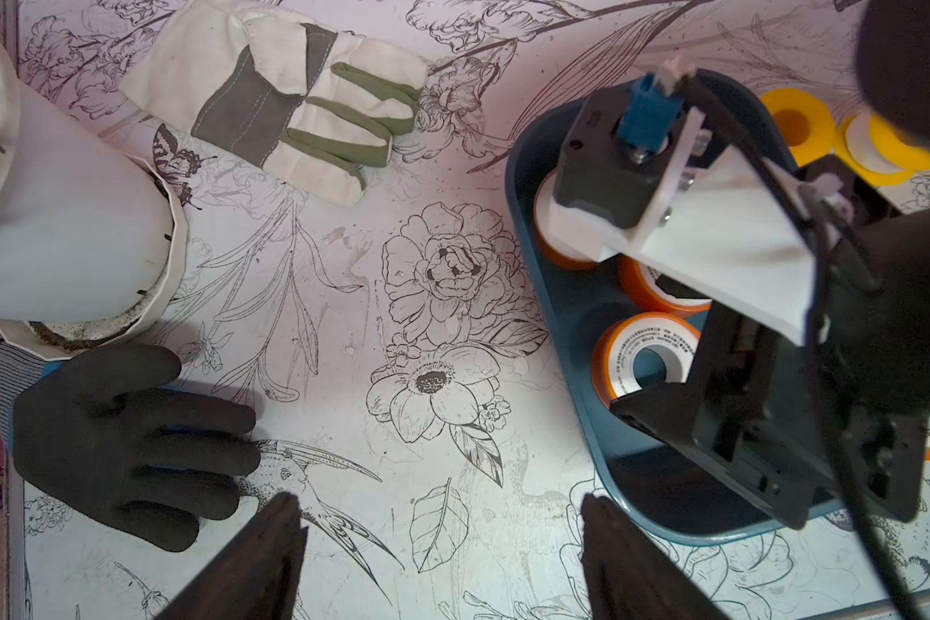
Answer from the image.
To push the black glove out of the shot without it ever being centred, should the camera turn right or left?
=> right
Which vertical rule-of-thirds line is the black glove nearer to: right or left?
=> left
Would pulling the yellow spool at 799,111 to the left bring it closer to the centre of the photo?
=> yes
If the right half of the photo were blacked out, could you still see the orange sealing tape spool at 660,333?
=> no
